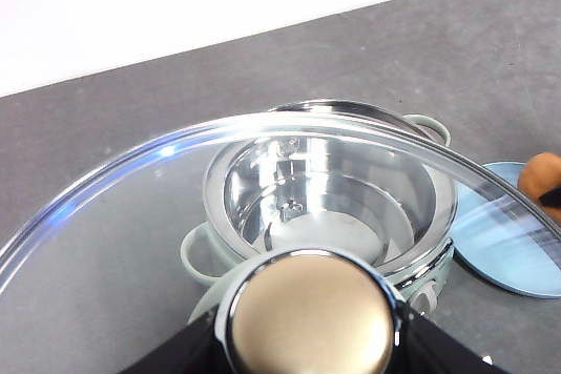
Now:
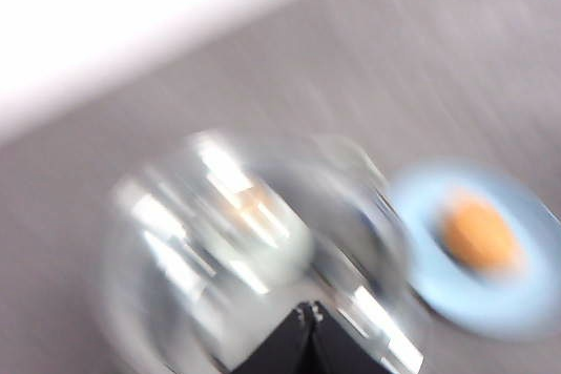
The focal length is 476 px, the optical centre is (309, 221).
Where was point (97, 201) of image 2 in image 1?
hidden
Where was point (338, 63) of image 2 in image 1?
[443, 55]
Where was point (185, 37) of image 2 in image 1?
[309, 11]
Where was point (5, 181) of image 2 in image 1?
[139, 101]
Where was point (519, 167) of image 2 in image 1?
out of view
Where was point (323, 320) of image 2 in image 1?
on the gripper
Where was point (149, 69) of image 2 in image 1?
[272, 33]
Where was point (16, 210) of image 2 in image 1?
[144, 125]
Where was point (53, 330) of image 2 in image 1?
[156, 220]
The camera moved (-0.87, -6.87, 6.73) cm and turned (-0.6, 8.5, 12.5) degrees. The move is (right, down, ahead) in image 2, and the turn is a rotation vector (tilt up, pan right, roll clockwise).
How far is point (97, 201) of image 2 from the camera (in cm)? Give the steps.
Same point in image 1: hidden, so can't triangulate
Depth ≈ 60.1 cm
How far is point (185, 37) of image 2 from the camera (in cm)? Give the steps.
Same point in image 1: (309, 11)
Lens distortion: small
Corrected for the turn = (309, 11) rotated by (0.6, -8.5, -12.5) degrees = (191, 14)
Disparity in y = 14 - 37 = -23 px
Pixels from centre = 14 - 221 = -207 px
Depth = (focal length · move down - pixels from centre · move ahead) / disparity = (476 · (-6.87) - (-207) · 6.73) / (-23) = (-3270.12 - (-1393.11)) / (-23) = -1877.01 / (-23) = 81.6 cm
